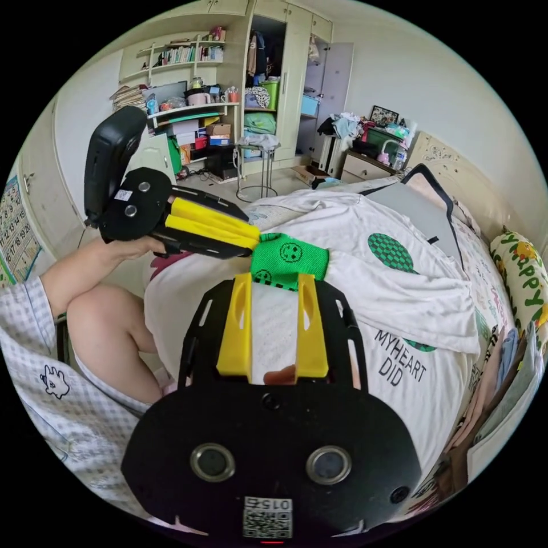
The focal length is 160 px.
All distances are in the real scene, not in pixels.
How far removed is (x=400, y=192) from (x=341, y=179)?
107.2 cm

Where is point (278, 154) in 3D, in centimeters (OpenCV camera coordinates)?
(4.9, -169.9, 188.4)

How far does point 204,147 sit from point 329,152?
1552mm

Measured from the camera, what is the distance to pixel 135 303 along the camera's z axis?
0.270 m

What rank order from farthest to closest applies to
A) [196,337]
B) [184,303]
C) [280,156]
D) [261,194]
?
[280,156], [261,194], [184,303], [196,337]

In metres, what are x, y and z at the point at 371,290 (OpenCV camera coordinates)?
(0.154, 0.023, 0.230)

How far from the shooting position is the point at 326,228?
1.137 feet

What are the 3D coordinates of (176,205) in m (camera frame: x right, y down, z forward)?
(-0.091, -0.066, 0.124)

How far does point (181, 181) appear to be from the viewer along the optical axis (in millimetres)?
1738

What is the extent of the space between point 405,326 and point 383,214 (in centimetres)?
40.4

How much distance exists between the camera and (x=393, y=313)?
214mm

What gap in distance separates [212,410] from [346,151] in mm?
2240

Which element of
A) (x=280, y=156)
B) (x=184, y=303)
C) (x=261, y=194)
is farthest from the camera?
(x=280, y=156)

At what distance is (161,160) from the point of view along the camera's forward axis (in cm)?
111.1

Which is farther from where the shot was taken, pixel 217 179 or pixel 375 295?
pixel 217 179

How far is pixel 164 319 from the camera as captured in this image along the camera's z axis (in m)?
0.197

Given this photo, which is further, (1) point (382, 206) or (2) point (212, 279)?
(1) point (382, 206)

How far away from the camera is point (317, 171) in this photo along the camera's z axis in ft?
5.680

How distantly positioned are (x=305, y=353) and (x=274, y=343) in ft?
0.435

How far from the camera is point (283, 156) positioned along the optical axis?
196.7 cm

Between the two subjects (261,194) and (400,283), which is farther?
(261,194)

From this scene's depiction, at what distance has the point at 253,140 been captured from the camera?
100.3 centimetres

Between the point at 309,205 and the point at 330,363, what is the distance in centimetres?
41.3
